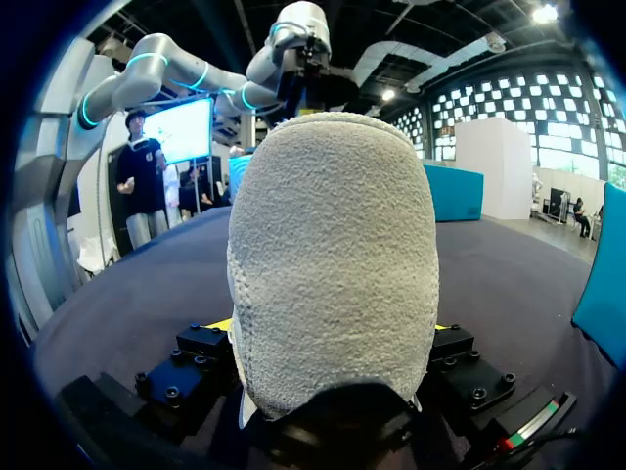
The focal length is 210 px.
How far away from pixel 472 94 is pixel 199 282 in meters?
6.329

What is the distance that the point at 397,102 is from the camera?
5.591m

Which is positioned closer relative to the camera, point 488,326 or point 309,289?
point 309,289

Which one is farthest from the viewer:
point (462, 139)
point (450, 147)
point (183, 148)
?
point (450, 147)

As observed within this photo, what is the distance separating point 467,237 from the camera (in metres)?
0.344

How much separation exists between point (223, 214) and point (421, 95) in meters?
7.134

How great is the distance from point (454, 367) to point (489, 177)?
5479 mm

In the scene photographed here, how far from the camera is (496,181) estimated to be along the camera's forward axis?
3.451 metres

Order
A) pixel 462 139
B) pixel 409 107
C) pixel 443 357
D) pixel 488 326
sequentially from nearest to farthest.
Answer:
pixel 443 357, pixel 488 326, pixel 462 139, pixel 409 107

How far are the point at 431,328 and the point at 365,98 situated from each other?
735.7cm

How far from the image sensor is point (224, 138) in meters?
5.106

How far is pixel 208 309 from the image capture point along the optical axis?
163 mm

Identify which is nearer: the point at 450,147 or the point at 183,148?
the point at 183,148

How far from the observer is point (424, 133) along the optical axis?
17.678 feet

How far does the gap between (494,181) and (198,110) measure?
5.636 metres

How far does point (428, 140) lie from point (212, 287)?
6921mm

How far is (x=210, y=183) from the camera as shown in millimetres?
3899

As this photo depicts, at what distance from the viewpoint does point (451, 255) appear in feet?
0.875

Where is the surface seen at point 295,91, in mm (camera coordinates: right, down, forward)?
(-38, -185, 206)

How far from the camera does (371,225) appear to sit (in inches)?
2.02

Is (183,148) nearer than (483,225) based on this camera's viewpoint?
No

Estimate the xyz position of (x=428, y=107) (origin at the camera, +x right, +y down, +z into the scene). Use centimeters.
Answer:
(324.6, -422.5, 493.1)

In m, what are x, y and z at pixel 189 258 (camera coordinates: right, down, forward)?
(-0.223, 0.030, 0.280)
